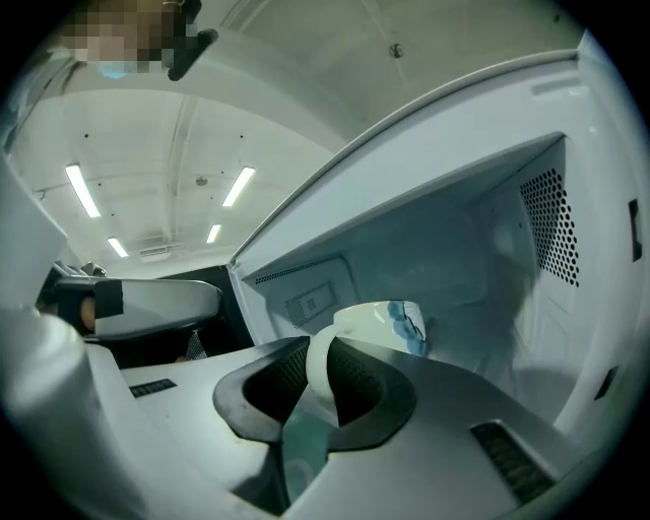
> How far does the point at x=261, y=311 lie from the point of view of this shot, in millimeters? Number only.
196
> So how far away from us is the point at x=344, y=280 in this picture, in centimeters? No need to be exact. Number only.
37
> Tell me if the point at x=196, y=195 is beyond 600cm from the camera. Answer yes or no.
no
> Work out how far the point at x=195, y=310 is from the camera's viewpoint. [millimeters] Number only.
70
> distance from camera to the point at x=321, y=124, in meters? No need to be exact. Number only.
1.09
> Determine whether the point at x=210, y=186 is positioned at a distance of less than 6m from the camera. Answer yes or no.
yes
